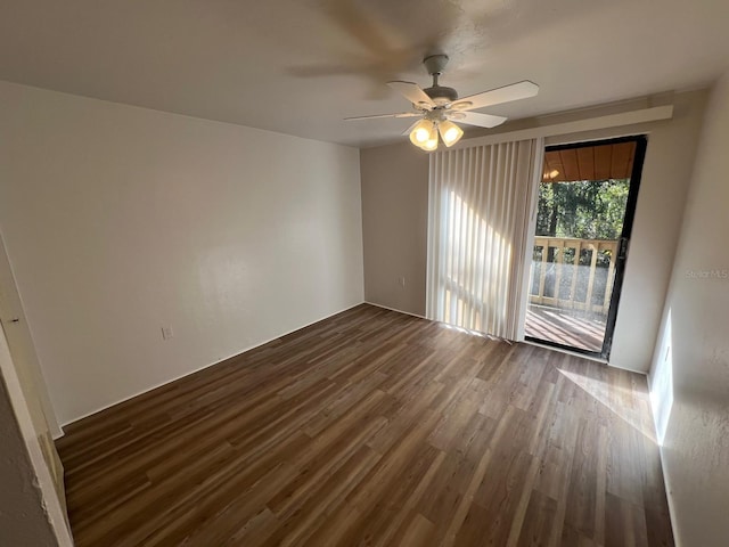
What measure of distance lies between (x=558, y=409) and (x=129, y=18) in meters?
3.36

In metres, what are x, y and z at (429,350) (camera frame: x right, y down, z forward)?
(0.69, 0.81, 3.12)

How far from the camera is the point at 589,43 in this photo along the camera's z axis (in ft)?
4.92

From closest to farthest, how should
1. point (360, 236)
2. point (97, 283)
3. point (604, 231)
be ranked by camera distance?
point (97, 283), point (604, 231), point (360, 236)

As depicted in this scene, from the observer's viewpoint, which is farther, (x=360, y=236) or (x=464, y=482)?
(x=360, y=236)

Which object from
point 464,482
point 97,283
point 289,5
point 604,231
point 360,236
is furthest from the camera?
point 360,236

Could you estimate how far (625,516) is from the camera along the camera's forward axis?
58.2 inches

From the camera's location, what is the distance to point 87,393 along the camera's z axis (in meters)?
2.26

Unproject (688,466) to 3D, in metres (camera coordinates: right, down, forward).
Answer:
(1.50, 0.89, 1.37)

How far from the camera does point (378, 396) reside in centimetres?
242

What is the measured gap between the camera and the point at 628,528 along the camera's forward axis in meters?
1.43

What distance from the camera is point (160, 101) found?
218 cm

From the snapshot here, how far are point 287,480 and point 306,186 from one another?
2948mm

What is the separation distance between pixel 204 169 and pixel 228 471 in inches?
94.8

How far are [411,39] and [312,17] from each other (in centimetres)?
48

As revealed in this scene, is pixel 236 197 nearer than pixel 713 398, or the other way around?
pixel 713 398

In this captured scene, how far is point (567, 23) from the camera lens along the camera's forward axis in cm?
133

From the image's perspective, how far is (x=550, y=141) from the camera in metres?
2.73

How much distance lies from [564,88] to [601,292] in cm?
193

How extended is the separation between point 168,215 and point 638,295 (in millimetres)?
4062

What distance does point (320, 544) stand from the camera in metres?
1.39

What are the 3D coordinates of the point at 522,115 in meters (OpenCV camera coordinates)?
(1.45, -1.45, 2.72)

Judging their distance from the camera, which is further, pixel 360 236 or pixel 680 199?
pixel 360 236
